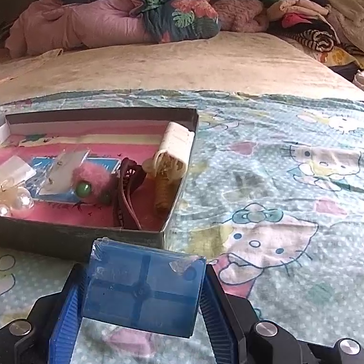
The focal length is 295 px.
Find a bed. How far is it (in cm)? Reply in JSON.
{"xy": [360, 192], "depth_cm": 24.7}
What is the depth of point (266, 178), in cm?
26.9
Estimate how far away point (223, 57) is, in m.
0.802
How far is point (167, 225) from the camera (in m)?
0.190
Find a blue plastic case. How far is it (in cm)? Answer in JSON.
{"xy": [143, 292], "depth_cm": 9.5}
